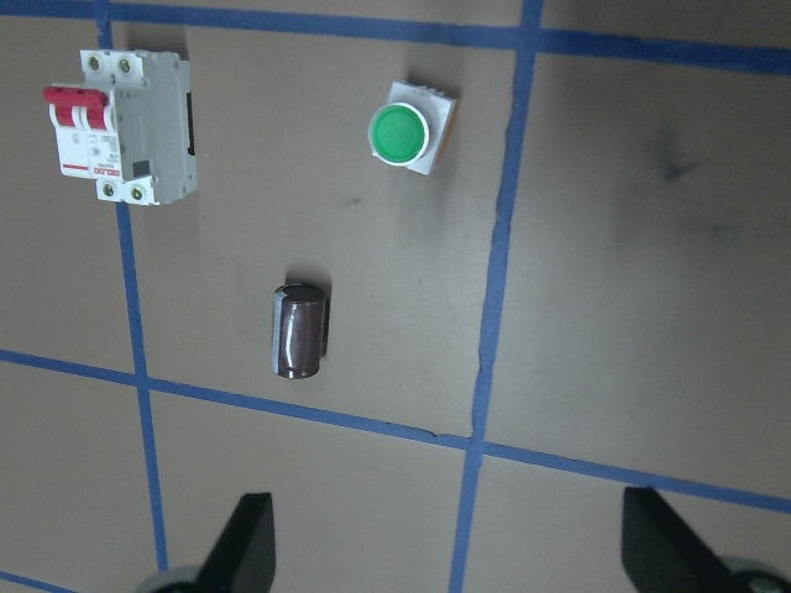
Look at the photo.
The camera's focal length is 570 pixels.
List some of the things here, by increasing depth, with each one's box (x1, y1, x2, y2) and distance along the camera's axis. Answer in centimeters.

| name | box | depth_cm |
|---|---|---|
| green push button | [370, 104, 428, 164] | 24.6 |
| white circuit breaker | [43, 49, 197, 205] | 27.7 |
| dark metal cylinder | [272, 284, 326, 379] | 33.3 |

